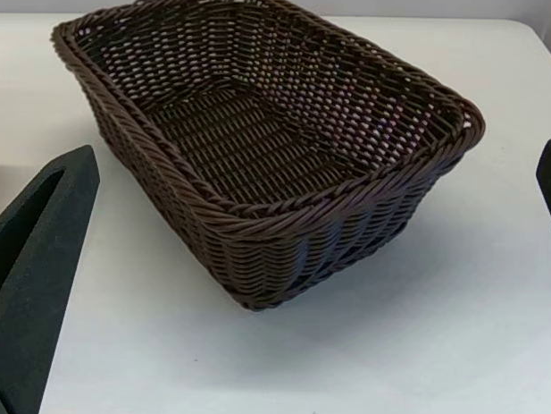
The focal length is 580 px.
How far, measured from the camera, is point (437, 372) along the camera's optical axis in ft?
1.022

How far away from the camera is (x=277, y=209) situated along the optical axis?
27.6cm

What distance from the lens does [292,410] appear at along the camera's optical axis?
0.965 ft

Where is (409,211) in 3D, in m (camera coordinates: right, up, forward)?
(0.082, -0.002, 0.357)

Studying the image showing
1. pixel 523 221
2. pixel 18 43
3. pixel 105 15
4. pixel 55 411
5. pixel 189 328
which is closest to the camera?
pixel 55 411

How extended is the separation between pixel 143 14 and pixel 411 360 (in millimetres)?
346

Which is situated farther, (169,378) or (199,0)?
(199,0)

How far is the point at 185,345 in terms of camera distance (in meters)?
0.324

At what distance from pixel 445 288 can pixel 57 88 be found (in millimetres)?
399

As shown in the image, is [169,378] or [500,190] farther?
[500,190]

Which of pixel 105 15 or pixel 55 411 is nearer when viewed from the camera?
pixel 55 411

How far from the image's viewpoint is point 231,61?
52.9 centimetres

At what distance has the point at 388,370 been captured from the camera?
1.024 ft

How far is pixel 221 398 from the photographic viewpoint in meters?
0.299

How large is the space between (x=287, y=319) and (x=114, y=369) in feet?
0.326

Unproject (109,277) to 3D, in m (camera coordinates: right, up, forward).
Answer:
(-0.104, -0.044, 0.361)

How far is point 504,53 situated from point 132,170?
41.9cm

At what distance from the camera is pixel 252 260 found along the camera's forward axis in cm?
29.8

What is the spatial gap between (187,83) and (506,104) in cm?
29.4

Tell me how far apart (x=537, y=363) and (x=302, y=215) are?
0.157m

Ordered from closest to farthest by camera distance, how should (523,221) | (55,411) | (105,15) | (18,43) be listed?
(55,411), (523,221), (105,15), (18,43)

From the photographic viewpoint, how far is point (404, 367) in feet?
1.028

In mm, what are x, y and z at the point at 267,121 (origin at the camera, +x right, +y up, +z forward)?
(-7, 73, 485)
